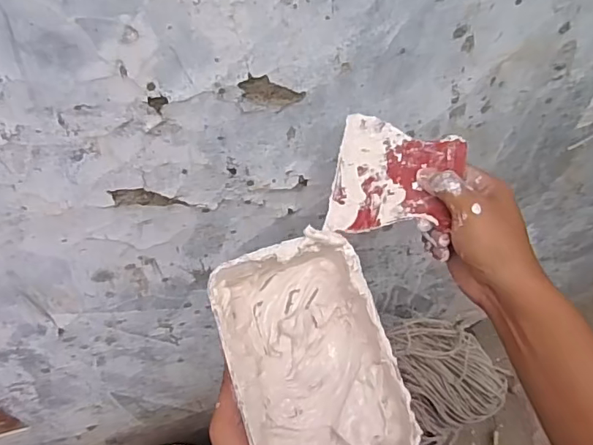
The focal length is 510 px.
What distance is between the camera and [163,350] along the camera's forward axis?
2.775 ft

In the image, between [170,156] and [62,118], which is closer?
[62,118]

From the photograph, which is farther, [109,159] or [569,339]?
[109,159]

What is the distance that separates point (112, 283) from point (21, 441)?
58.3 centimetres

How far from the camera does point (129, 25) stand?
0.39 metres

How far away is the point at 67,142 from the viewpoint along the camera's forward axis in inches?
18.23

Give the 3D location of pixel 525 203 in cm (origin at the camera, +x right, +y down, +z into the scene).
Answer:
(34.6, -2.9, 77.7)

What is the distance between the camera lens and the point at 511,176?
72.1 cm

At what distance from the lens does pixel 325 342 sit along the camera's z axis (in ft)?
1.30

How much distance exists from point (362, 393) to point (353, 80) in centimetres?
28.9

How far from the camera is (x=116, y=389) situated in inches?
36.52

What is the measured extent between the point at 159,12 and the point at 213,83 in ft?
0.26

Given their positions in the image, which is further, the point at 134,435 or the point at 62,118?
the point at 134,435

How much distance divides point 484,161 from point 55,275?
0.56 m

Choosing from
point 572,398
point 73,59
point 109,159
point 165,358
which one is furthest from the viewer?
point 165,358

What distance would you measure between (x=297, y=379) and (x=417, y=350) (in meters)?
0.42

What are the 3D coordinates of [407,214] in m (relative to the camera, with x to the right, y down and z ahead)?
(0.090, -0.006, 0.415)

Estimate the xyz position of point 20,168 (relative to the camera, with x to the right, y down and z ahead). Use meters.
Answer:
(-0.253, -0.049, 0.472)

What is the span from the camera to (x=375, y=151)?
45.1cm

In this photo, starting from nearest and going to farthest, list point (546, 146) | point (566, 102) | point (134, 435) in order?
point (566, 102) → point (546, 146) → point (134, 435)

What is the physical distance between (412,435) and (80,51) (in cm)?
37.3

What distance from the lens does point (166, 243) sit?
2.047 ft

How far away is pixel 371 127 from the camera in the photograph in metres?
0.47
